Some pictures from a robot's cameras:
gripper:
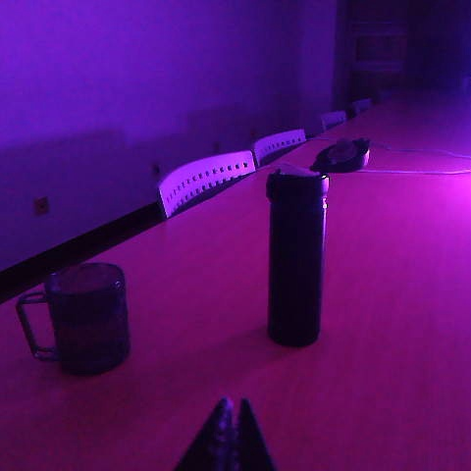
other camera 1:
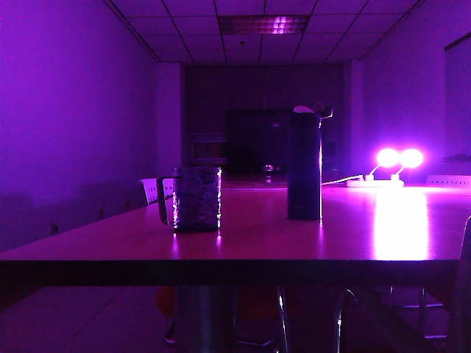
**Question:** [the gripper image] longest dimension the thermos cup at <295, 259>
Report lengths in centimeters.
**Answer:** 21.0 cm

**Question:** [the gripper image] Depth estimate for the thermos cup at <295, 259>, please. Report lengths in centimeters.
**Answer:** 49.2 cm

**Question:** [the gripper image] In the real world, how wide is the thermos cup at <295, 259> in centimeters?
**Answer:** 6.1 cm

